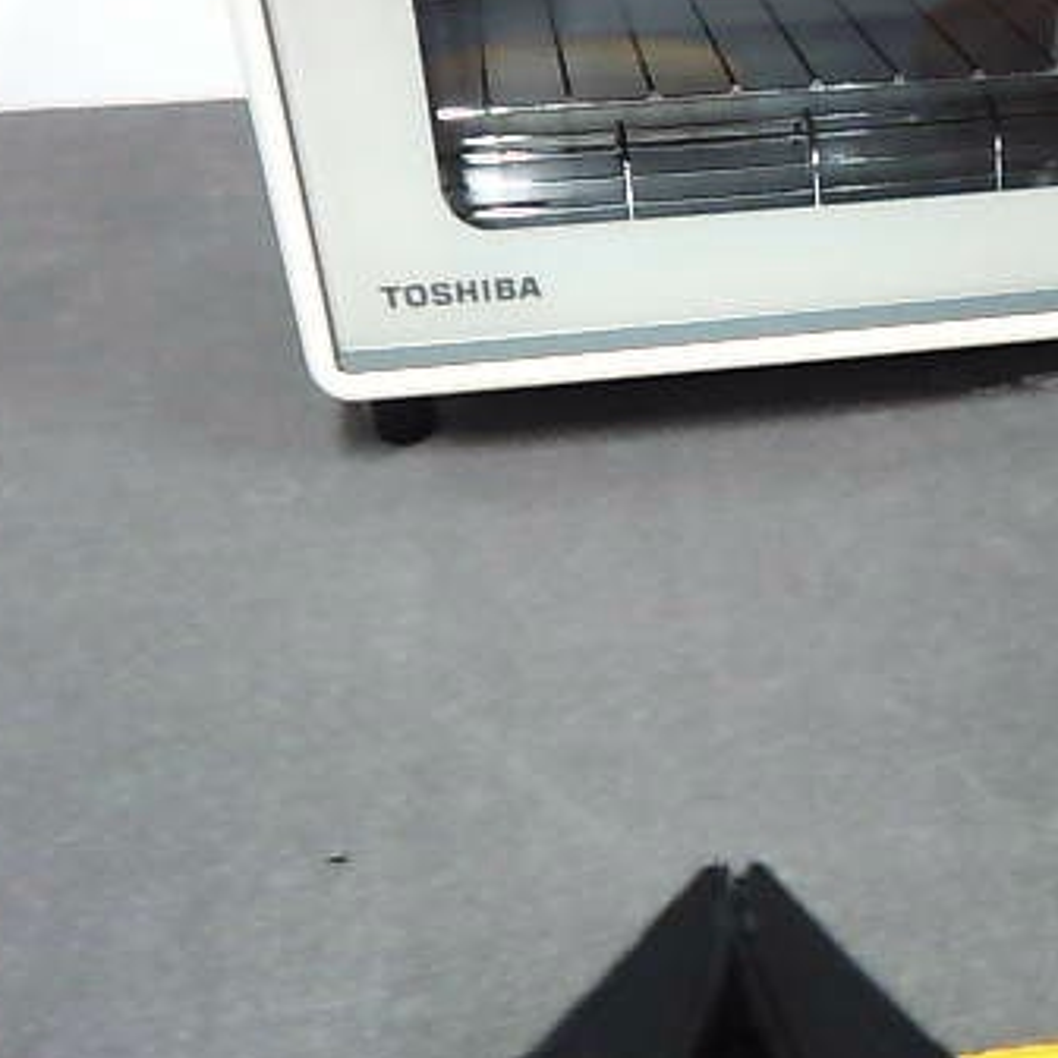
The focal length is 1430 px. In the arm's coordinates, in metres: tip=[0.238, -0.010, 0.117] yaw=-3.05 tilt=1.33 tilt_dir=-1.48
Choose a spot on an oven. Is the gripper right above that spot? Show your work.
Oven: at (898, 124)
Spot straight below the gripper: below the picture
Gap right in the picture ≈ 0.045 m
Gap up in the picture ≈ 0.300 m
Picture right, in the arm's axes = (cos(yaw), sin(yaw)) = (cos(-3.05), sin(-3.05)) = (-0.996, -0.091)
Picture up, in the arm's axes = (-sin(yaw), cos(yaw)) = (0.091, -0.996)
Move = gap right × picture right + gap up × picture up = 0.045 × (-0.996, -0.091) + 0.300 × (0.091, -0.996) = (-0.018, -0.303) m
Target = tip + move = (0.238, -0.010) + (-0.018, -0.303) = (0.220, -0.313) m
Length of the move = √((-0.018)² + (-0.303)²) = 0.304 m
Lined up (within 0.02 m)? 0.304 ≥ 0.02, so no
